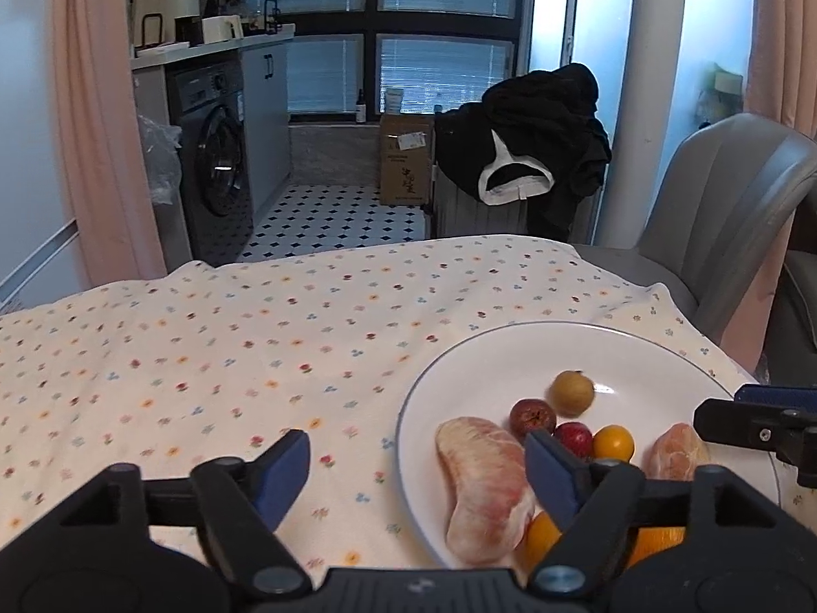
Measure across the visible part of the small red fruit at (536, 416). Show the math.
Actual size ≈ 2.5 cm
Endpoints: (509, 425), (553, 411)
Size in the image = √((553 − 509)² + (425 − 411)²) = 46 px
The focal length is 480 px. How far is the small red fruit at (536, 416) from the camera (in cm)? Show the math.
Distance = focal length × actual size / size in the image = 480 × 2.5 / 46 = 26.1 cm
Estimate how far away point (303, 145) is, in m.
2.538
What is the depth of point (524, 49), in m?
2.209
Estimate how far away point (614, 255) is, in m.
1.157
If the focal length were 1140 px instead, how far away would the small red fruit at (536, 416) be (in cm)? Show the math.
Distance = focal length × actual size / size in the image = 1140 × 2.5 / 46 = 62.0 cm
